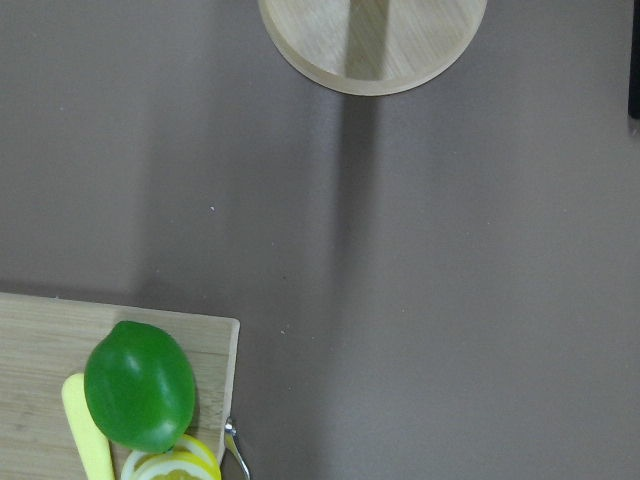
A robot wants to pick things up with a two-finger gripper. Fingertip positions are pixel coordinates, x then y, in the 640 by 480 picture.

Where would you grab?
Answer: [[117, 314], [180, 452]]

